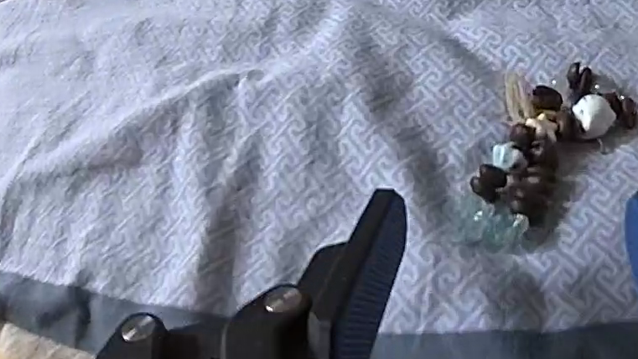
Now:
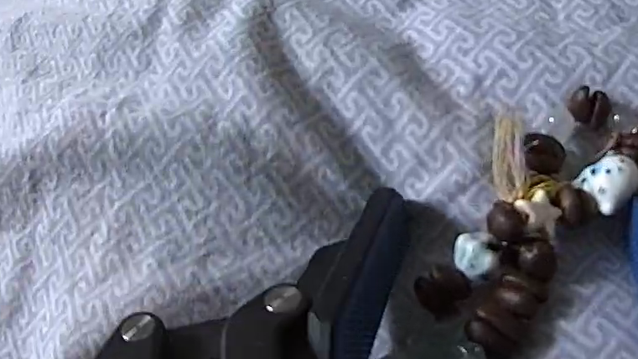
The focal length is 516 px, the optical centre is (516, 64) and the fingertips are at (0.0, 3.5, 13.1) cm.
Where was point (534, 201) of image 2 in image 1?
[539, 119]
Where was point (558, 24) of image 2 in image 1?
[558, 29]
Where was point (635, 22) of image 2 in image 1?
[611, 27]
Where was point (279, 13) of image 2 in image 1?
[366, 16]
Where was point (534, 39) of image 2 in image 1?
[541, 38]
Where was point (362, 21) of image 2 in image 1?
[423, 25]
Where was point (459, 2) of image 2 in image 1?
[489, 15]
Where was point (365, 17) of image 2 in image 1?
[424, 23]
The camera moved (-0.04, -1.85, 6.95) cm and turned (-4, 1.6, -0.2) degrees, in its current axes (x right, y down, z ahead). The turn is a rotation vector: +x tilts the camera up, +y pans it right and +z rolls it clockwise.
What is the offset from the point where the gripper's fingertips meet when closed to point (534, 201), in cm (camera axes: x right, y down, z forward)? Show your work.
In image 1: (539, 119)
Lens distortion: small
With the camera's turn undone = (539, 119) rotated by (4, -1.6, 0.2) degrees = (524, 83)
Parallax in y = 83 − 201 = -118 px
Pixels from centre = 83 − 64 = 19 px
Depth = (focal length × move down − pixels from centre × move ahead) ÷ parallax = (516 × (-1.85) − 19 × 6.95) ÷ (-118) = (-954.6 − 132.05) ÷ (-118) = -1086.65 ÷ (-118) = 9.2 cm
Right of the camera = (x − centre x) × depth ÷ focal length = (534 − 516) × 9.2 ÷ 516 = 0.3 cm
Down from the camera = (y − centre y) × depth ÷ focal length = (201 − 64) × 9.2 ÷ 516 = 2.4 cm
From the fingertips = (right, down, depth) − fingertips = (0.3, 2.4, 9.2) − (0.0, 3.5, 13.1) = (0.3, -1.1, -3.9) cm
Between the fingers? no
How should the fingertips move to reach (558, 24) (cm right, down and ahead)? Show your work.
In image 1: (558, 29)
Lens distortion: small
With the camera's turn undone = (558, 29) rotated by (4, -1.6, 0.2) degrees = (544, -7)
Parallax in y = -7 − 24 = -31 px
Pixels from centre = -7 − 64 = -71 px
Depth = (focal length × move down − pixels from centre × move ahead) ÷ parallax = (516 × (-1.85) − (-71) × 6.95) ÷ (-31) = (-954.6 − (-493.45)) ÷ (-31) = -461.15 ÷ (-31) = 14.9 cm
Right of the camera = (x − centre x) × depth ÷ focal length = (558 − 516) × 14.9 ÷ 516 = 1.2 cm
Down from the camera = (y − centre y) × depth ÷ focal length = (24 − 64) × 14.9 ÷ 516 = -1.2 cm
From the fingertips = (right, down, depth) − fingertips = (1.2, -1.2, 14.9) − (0.0, 3.5, 13.1) = (1.2, -4.7, 1.8) cm
Between the fingers? no
